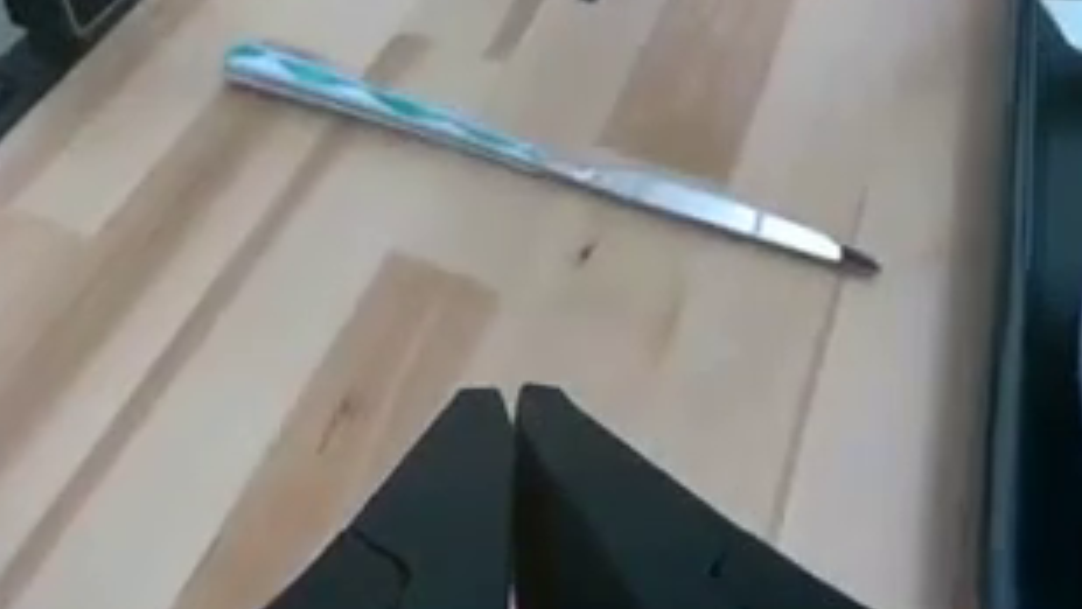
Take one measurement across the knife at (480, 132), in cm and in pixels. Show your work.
Physical size ≈ 21.9 cm
Endpoints: (229, 56), (849, 246)
Size in the image = sqrt((849 - 229)^2 + (246 - 56)^2) = 648 px
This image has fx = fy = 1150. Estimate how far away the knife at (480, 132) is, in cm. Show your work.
Distance = focal length * physical size / size in the image = 1150 * 21.9 / 648 = 38.9 cm
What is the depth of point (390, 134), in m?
0.395
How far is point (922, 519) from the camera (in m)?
0.301
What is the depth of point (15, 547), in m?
0.292
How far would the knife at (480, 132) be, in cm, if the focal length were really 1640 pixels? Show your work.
Distance = focal length * physical size / size in the image = 1640 * 21.9 / 648 = 55.4 cm
